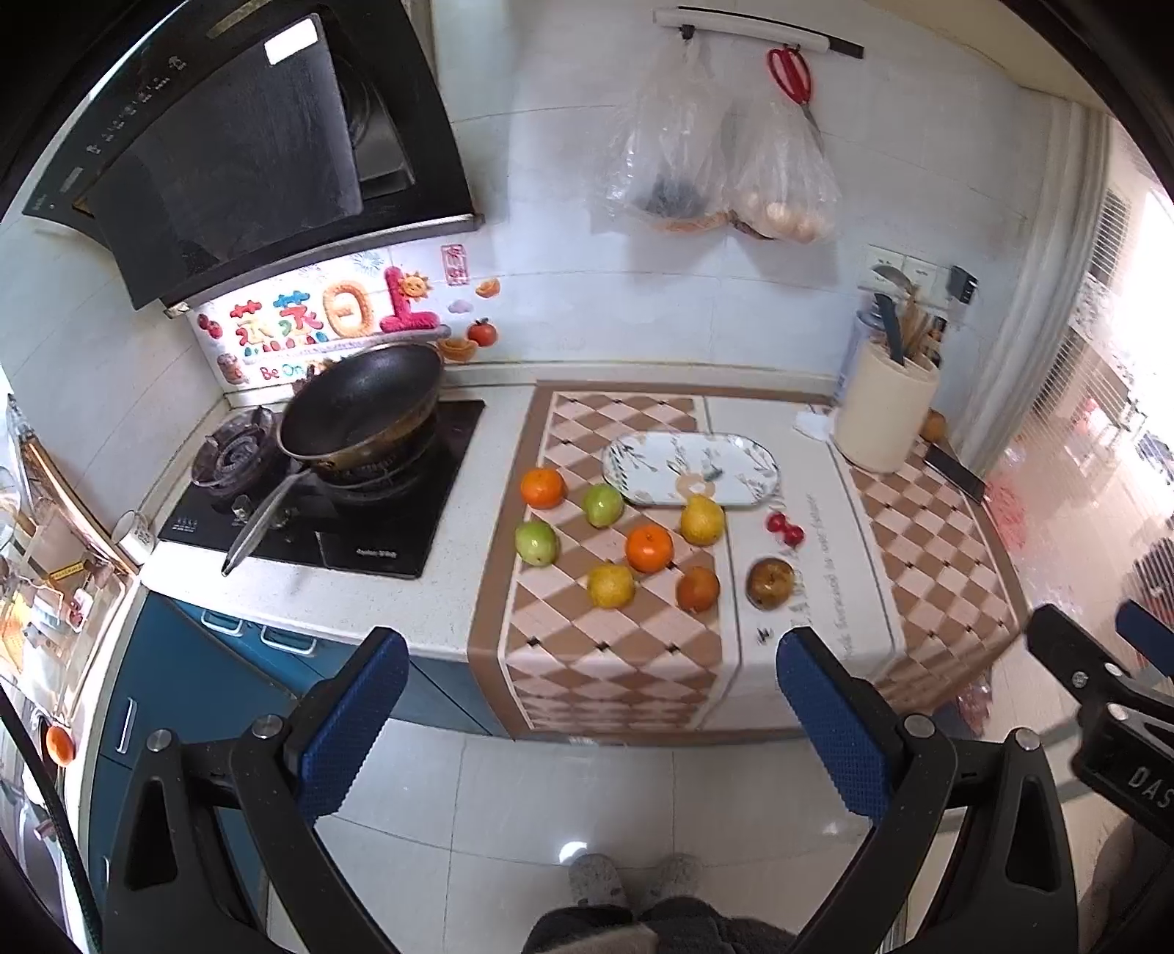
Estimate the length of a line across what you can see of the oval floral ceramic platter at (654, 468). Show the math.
True size ≈ 28.1 cm
Edges: (602, 468), (778, 468)
Size in pixels = 778 − 602 = 176 px
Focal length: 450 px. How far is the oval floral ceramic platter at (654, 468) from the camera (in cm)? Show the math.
Distance from the camera = focal length × true size / size in pixels = 450 × 28.1 / 176 = 71.8 cm
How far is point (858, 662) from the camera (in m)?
0.488
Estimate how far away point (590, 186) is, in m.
0.593
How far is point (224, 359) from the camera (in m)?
0.837
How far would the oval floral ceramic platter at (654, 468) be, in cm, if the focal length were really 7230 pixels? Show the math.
Distance from the camera = focal length × true size / size in pixels = 7230 × 28.1 / 176 = 1154.3 cm
